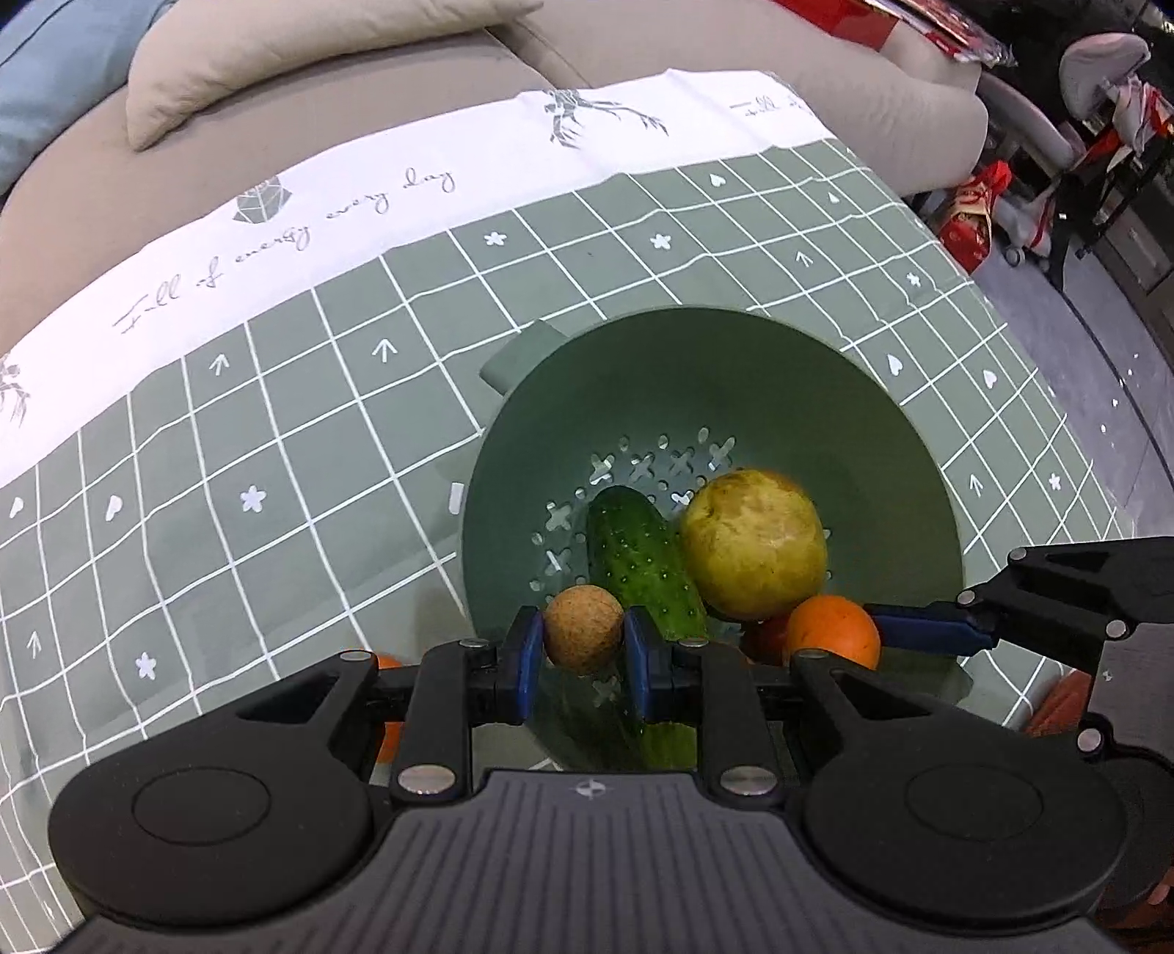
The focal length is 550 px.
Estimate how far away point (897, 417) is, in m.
0.208
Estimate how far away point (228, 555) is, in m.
0.225
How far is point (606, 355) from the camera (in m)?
0.213
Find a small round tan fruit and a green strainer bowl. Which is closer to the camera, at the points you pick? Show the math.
Small round tan fruit: at (582, 629), depth ~ 14.8 cm
Green strainer bowl: at (843, 382), depth ~ 21.8 cm
Compare the depths: 14.8 < 21.8
Closer: small round tan fruit
